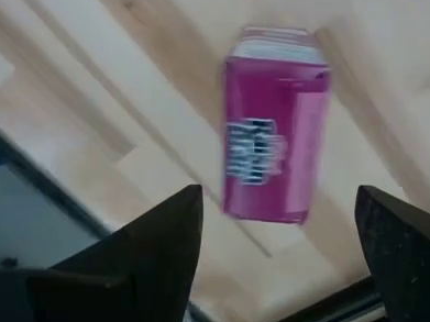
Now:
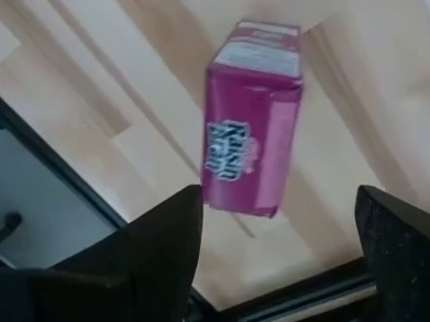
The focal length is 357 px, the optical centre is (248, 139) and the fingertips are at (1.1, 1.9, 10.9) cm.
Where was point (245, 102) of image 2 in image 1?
[269, 97]
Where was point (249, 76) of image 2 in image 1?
[272, 67]
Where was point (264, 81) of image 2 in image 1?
[289, 71]
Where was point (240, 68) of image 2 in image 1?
[261, 60]
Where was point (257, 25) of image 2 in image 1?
[264, 28]
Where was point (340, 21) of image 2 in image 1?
[346, 23]
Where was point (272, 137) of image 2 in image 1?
[300, 134]
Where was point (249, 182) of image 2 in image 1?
[276, 186]
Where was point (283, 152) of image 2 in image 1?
[312, 150]
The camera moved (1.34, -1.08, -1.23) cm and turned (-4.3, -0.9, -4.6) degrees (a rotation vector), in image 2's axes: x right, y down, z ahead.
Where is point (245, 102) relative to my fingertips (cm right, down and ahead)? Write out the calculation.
In image 1: (269, 97)
Lens distortion: small
Without the rotation = (269, 97) rotated by (4.3, 0.9, 4.6) degrees = (279, 72)
Shift in x = 279 - 245 = 34 px
Pixels from centre = 279 - 248 = 31 px
Depth = (focal length * move right - pixels from centre * move ahead) / shift = (357 * 1.34 - 31 * (-1.23)) / 34 = (478.38 - (-38.13)) / 34 = 516.51 / 34 = 15.2 cm
Right of the camera = (x - centre x) * depth / focal length = (245 - 248) * 15.2 / 357 = -0.1 cm
Down from the camera = (y - centre y) * depth / focal length = (102 - 139) * 15.2 / 357 = -1.6 cm
Offset = (right, down, depth) - fingertips = (-0.1, -1.6, 15.2) - (1.1, 1.9, 10.9) = (-1.2, -3.5, 4.3) cm
Would closing now pinch that exact spot? no
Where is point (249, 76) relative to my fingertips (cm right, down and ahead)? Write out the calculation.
In image 1: (272, 67)
Lens distortion: small
Without the rotation = (272, 67) rotated by (4.3, 0.9, 4.6) degrees = (285, 41)
Shift in x = 285 - 249 = 36 px
Pixels from centre = 285 - 248 = 37 px
Depth = (focal length * move right - pixels from centre * move ahead) / shift = (357 * 1.34 - 37 * (-1.23)) / 36 = (478.38 - (-45.51)) / 36 = 523.89 / 36 = 14.6 cm
Right of the camera = (x - centre x) * depth / focal length = (249 - 248) * 14.6 / 357 = 0.0 cm
Down from the camera = (y - centre y) * depth / focal length = (76 - 139) * 14.6 / 357 = -2.6 cm
Offset = (right, down, depth) - fingertips = (0.0, -2.6, 14.6) - (1.1, 1.9, 10.9) = (-1.1, -4.5, 3.7) cm
Would closing now pinch that exact spot? no
